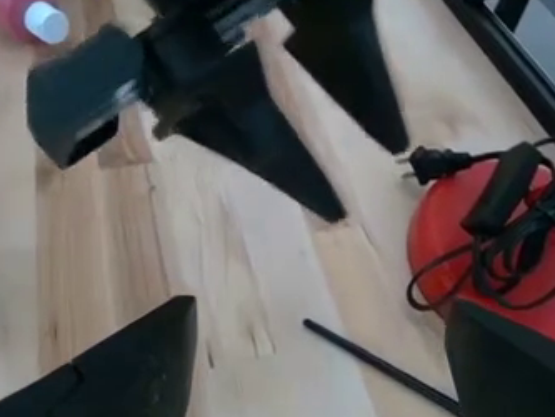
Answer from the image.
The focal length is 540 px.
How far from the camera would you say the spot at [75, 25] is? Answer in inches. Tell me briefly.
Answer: Measured from the camera, the spot at [75, 25] is 19.2 in away.
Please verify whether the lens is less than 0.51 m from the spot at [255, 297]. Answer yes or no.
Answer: yes
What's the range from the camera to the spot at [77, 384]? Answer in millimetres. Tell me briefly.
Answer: In this image, the depth of the spot at [77, 384] is roughly 66 mm.
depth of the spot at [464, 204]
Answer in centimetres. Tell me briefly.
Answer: In this image, the depth of the spot at [464, 204] is roughly 35.3 cm.
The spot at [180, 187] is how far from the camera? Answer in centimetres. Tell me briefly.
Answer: Measured from the camera, the spot at [180, 187] is 38.4 cm away.
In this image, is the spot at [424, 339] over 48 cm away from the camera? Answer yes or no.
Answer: no
